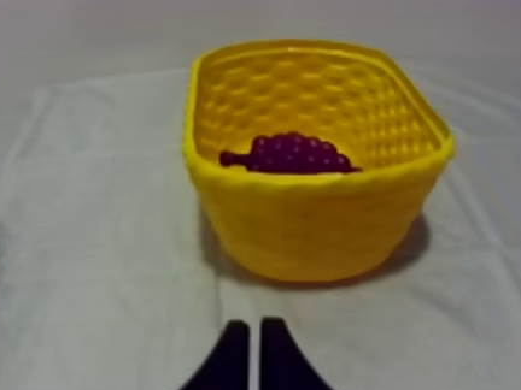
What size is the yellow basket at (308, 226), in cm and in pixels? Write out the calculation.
Actual span ≈ 16.3 cm
Opposite edges: (186, 160), (448, 160)
Apparent span = 448 − 186 = 262 px
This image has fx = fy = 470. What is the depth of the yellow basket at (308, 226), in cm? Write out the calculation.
Distance = focal length × actual span / apparent span = 470 × 16.3 / 262 = 29.2 cm
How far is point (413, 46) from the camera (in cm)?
63.0
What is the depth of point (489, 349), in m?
0.29
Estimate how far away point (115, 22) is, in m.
0.57
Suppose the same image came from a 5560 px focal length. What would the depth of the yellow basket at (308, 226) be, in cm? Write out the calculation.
Distance = focal length × actual span / apparent span = 5560 × 16.3 / 262 = 345.9 cm
